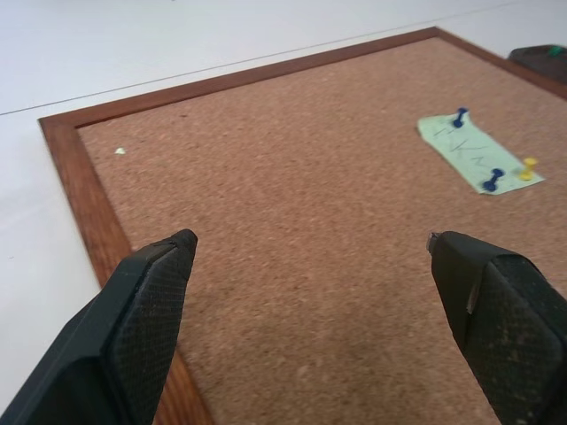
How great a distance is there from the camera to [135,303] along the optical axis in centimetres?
6.6

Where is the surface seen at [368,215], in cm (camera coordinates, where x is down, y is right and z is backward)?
(0.0, 4.6, -18.8)

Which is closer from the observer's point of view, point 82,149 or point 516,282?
point 516,282

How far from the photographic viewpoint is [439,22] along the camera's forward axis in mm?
406

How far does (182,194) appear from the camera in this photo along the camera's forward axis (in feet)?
0.625

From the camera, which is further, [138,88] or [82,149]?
[138,88]

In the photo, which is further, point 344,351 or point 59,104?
point 59,104

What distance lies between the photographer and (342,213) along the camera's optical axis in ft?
0.615

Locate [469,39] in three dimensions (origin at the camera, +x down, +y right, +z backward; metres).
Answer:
(-0.194, 0.203, -0.379)

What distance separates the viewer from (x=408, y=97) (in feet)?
0.892

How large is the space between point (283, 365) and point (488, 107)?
25.4cm

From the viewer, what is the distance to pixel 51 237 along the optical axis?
17.5 cm

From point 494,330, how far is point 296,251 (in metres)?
0.106

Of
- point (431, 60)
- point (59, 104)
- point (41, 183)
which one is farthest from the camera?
point (431, 60)

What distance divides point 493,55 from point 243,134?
0.276m

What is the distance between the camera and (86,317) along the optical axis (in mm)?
63

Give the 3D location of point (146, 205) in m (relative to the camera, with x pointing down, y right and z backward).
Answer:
(-0.005, -0.073, -0.184)

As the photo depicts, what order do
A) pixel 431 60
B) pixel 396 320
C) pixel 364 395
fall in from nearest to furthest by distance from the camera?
pixel 364 395
pixel 396 320
pixel 431 60

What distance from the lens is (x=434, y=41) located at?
1.152 feet

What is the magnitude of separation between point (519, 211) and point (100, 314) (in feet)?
0.705

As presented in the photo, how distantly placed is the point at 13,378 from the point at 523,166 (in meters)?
0.291

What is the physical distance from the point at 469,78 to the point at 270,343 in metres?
0.290

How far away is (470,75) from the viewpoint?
0.305m
